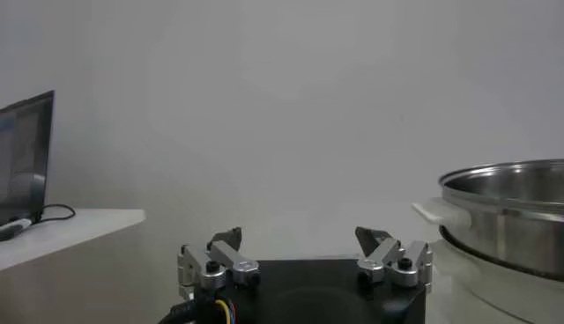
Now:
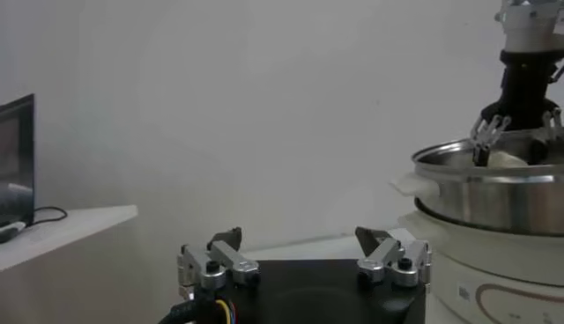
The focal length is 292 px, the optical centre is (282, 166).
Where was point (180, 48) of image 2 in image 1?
[202, 54]
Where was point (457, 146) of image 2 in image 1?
[487, 173]
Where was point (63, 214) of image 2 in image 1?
[72, 213]
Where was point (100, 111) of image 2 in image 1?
[117, 111]
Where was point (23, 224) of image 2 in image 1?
[29, 222]
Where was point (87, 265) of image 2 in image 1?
[91, 266]
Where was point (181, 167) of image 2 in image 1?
[194, 174]
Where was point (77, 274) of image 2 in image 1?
[81, 274]
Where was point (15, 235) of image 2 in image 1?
[19, 232]
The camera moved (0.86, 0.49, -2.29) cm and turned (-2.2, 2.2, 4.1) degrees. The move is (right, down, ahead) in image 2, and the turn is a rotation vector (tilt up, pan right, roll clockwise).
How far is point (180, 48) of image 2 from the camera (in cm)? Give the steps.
In image 1: (202, 54)
Lens distortion: small
With the camera's turn undone = (202, 54) rotated by (2.2, -2.2, -4.1) degrees = (180, 46)
Disparity in y = 46 - 48 = -2 px, too small to triangulate
Estimated depth ≈ 72.4 cm
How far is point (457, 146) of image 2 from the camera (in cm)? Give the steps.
In image 1: (487, 173)
Lens distortion: small
With the camera's turn undone = (487, 173) rotated by (2.2, -2.2, -4.1) degrees = (470, 148)
Disparity in x = 470 - 457 = 13 px
Pixels from centre = 470 - 282 = 188 px
Depth = (focal length · move right - pixels from centre · move ahead) / disparity = (292 · 0.86 - 188 · (-2.29)) / 13 = (251.12 - (-430.52)) / 13 = 681.64 / 13 = 52.4 cm
